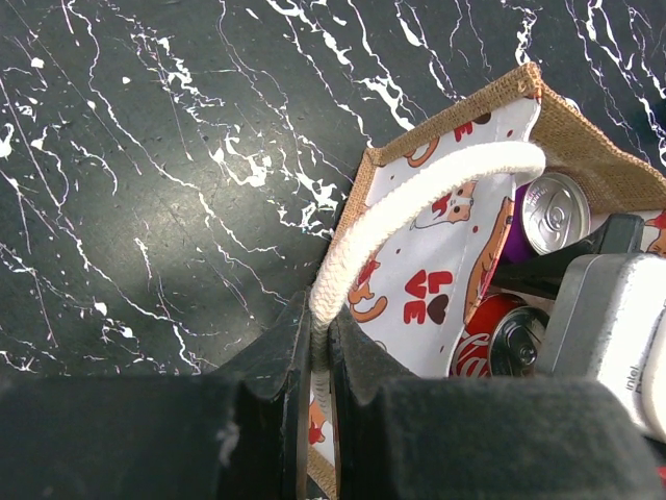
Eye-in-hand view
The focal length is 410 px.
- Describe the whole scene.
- A dark gripper reaches over a black surface with white marble-like veins and holds a thick cream rope handle. The handle belongs to a burlap-edged basket with a white lining printed with cartoon cats and hearts. Inside the basket are a red can, a purple can and some white and black objects.
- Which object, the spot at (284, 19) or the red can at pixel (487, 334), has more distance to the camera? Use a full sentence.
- Of the spot at (284, 19) and the red can at pixel (487, 334), the one farther from the camera is the spot at (284, 19).
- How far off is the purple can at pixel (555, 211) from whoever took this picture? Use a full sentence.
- The distance between the lens and the purple can at pixel (555, 211) is 0.237 m.
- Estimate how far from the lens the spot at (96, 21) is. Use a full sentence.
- The camera depth at the spot at (96, 21) is 0.256 m.
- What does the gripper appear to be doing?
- Gripping the basket's rope handle, perhaps to lift or move it
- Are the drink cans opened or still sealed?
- Still sealed
